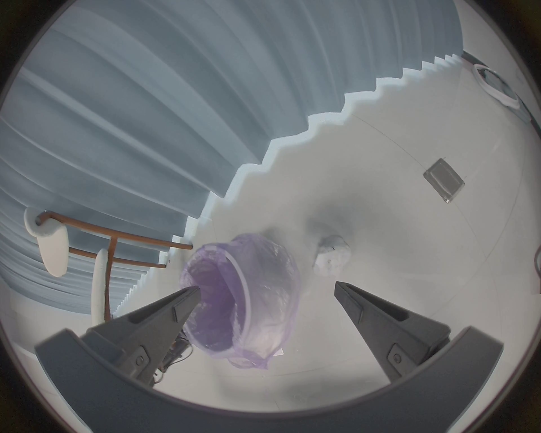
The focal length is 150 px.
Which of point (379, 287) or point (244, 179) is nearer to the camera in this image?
point (379, 287)

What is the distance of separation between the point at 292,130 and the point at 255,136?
0.502ft

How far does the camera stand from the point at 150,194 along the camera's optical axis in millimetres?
472

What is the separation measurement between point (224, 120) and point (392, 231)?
1.916 ft

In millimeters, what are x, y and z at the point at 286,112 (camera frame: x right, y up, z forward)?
(60, 373, 458)

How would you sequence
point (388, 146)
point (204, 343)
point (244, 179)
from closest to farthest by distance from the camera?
1. point (204, 343)
2. point (388, 146)
3. point (244, 179)

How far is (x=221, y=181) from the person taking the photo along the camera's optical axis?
23.62 inches

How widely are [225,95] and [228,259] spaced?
1.528ft

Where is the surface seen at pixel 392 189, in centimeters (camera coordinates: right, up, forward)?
(35.8, 7.9, 34.6)

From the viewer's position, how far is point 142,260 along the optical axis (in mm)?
727

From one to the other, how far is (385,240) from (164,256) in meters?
1.149

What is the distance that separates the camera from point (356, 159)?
16.60 inches

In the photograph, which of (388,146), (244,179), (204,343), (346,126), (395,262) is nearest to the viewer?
(204,343)

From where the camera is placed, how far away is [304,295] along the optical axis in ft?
1.265

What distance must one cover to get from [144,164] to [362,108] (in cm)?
87.9

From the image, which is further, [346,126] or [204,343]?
[346,126]

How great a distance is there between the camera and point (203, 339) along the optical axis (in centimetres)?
22.7

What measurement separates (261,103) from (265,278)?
1.769 ft

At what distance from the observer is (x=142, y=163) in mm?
419

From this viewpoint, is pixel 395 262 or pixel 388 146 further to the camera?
pixel 388 146

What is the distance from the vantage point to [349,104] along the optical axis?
47.5 centimetres

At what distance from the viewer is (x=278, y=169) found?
1.845ft

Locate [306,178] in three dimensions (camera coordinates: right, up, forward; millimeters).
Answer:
(130, 134, 493)
